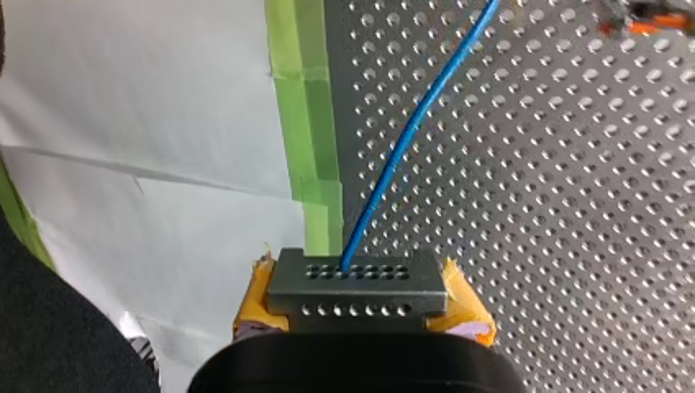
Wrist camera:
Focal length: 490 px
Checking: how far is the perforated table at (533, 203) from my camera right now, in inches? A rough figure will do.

Close to 16 in.

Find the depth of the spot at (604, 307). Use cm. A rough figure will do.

43 cm or so.

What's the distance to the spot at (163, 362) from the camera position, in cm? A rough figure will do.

73 cm from the camera.

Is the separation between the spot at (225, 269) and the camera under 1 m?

Yes

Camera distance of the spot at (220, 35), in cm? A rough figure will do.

Close to 42 cm.

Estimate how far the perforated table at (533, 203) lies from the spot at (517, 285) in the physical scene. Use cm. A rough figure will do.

Straight line: 9 cm.

